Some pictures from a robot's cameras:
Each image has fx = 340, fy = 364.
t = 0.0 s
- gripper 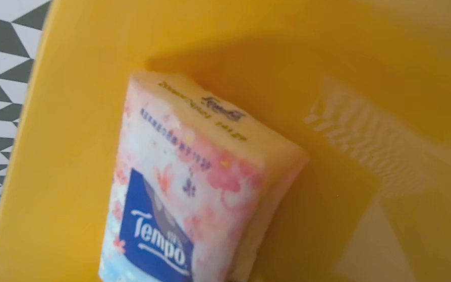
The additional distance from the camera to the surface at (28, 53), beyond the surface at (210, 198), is 12.2 centimeters.
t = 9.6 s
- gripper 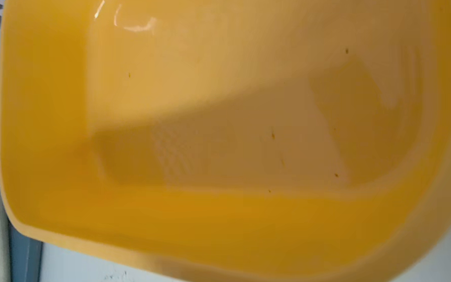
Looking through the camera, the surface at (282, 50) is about 15.7 centimeters away.
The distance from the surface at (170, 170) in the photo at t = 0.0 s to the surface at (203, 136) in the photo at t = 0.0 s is 1.4 centimeters.
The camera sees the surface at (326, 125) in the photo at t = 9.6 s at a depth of 14.7 centimeters.
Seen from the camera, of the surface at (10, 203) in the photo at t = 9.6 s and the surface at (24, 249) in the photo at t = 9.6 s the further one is the surface at (24, 249) in the photo at t = 9.6 s.
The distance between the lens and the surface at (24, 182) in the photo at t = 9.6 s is 19.6 centimeters.
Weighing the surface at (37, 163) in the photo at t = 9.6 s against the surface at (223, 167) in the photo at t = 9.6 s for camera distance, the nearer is the surface at (223, 167) in the photo at t = 9.6 s.
